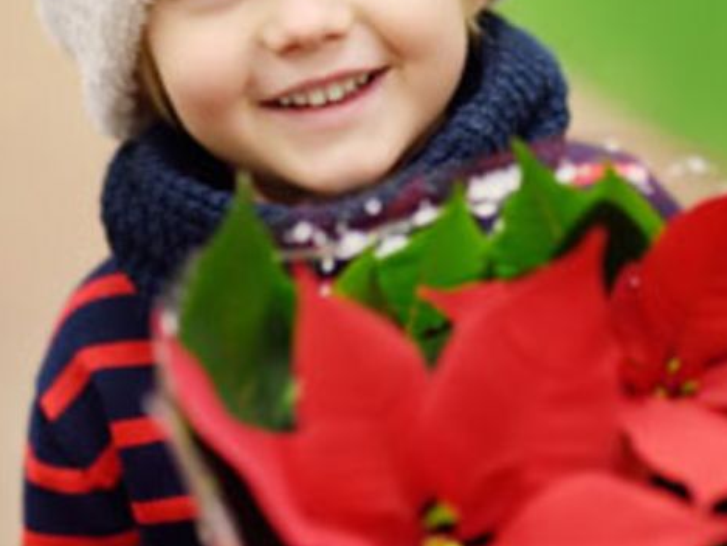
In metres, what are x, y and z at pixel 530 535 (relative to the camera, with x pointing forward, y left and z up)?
(0.52, -0.05, -0.08)

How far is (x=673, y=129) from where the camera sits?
10.9 feet

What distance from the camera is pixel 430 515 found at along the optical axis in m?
0.54

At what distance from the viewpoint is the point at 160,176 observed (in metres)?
0.79

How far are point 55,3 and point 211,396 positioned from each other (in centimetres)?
34

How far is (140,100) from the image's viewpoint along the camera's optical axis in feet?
2.77

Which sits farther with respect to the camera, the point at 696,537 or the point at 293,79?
the point at 293,79

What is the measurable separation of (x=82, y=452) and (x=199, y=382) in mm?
311

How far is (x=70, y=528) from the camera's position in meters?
0.83

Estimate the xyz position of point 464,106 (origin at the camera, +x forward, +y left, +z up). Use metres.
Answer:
(0.80, -0.05, 0.08)

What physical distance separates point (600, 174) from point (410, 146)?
151 mm

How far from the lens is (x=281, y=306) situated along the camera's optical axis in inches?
22.9

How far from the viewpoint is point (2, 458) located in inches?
96.4

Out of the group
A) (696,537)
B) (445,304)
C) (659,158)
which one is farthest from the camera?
(659,158)

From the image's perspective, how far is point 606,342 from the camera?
1.79 ft

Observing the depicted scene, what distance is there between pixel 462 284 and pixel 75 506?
29cm

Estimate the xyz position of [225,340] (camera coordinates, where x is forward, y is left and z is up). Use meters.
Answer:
(0.57, 0.04, -0.02)

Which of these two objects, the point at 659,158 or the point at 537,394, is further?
the point at 659,158

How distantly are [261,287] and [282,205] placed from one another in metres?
0.19

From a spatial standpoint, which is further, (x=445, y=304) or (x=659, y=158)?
(x=659, y=158)

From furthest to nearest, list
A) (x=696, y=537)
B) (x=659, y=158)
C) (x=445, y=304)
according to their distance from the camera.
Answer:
(x=659, y=158) > (x=445, y=304) > (x=696, y=537)

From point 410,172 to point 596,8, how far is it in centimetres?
277

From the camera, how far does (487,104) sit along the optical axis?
31.0 inches
